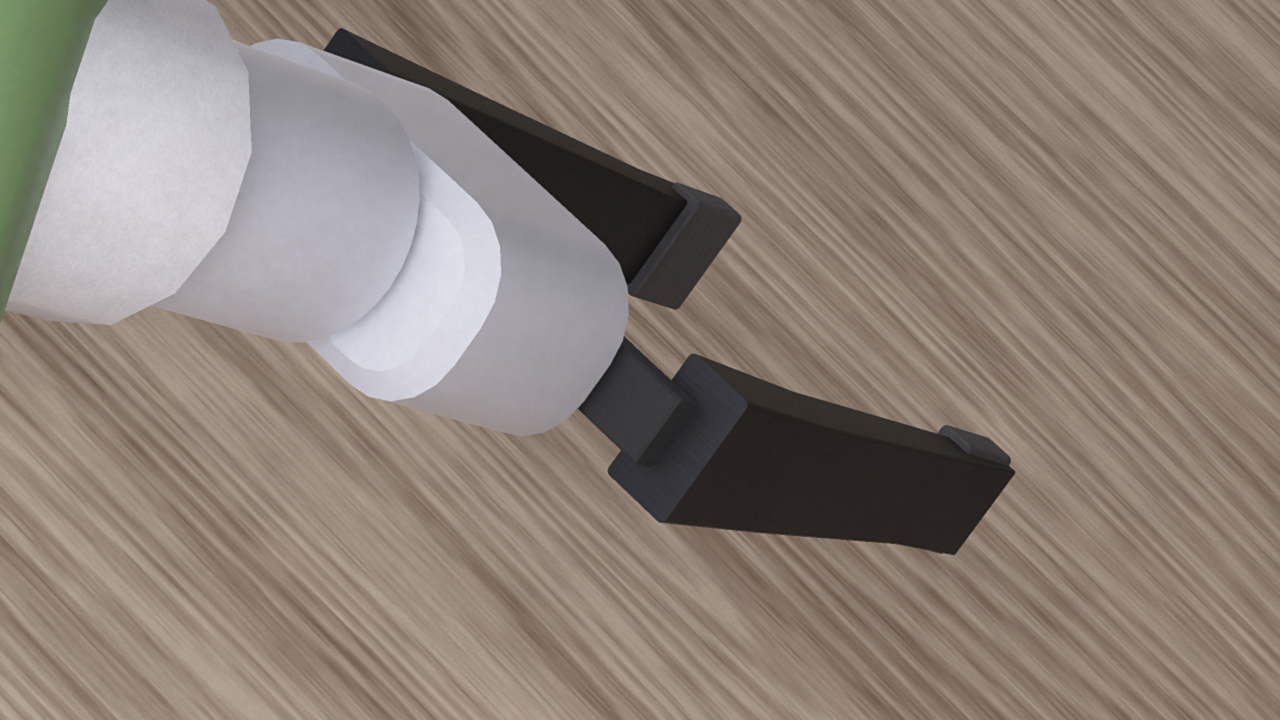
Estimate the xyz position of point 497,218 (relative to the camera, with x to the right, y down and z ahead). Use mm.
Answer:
(-24, -24, 902)

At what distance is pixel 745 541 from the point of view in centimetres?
115.8

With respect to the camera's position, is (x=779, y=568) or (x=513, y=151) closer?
(x=513, y=151)

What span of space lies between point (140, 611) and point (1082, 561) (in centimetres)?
21.2

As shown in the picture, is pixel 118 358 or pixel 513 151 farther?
pixel 118 358

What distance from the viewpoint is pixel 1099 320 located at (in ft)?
3.992

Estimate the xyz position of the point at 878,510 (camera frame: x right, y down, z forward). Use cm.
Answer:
(4.4, 2.8, 99.5)

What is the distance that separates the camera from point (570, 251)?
3.012 ft

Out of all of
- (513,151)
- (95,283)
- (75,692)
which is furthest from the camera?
(75,692)

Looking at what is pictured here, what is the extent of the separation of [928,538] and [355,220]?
18.0cm

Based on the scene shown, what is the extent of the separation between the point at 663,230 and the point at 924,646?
0.141m

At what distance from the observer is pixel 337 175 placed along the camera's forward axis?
87.8 centimetres

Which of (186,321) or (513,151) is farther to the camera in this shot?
(186,321)

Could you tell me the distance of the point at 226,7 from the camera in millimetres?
1197

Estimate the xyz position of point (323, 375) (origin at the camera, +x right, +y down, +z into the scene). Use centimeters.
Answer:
(-6.7, 0.3, 115.1)

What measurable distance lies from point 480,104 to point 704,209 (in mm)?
69

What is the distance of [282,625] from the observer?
111.5cm

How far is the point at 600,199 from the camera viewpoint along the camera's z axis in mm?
1041

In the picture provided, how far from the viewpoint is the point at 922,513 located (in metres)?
1.012

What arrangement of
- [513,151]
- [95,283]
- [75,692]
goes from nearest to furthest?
1. [95,283]
2. [513,151]
3. [75,692]

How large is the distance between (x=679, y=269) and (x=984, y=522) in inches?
5.49

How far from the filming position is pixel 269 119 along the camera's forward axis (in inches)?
34.03

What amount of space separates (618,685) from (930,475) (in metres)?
0.147
